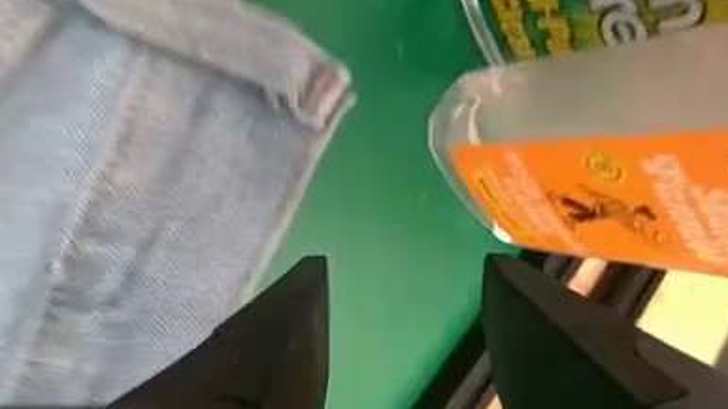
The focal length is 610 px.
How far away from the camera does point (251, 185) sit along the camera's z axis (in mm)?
222

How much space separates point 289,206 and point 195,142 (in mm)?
43

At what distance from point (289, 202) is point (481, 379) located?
12.8 centimetres

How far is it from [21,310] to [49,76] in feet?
0.236

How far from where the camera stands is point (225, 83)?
214 mm

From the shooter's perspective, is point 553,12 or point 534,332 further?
point 553,12

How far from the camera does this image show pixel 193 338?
0.213 metres

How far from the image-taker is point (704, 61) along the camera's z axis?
0.171 meters

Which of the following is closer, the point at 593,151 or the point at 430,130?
the point at 593,151

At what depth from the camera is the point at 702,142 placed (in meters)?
0.167

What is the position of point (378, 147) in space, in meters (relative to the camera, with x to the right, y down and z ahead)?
(0.006, -0.023, 0.252)

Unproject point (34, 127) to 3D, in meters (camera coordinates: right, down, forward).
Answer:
(-0.100, -0.023, 0.181)

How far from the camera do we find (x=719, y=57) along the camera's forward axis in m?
0.166

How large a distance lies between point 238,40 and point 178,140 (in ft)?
0.138

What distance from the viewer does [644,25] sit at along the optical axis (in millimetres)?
213

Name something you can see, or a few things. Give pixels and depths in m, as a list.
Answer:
- spray bottle (706, 97): 0.165 m

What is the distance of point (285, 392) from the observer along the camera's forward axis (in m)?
0.068
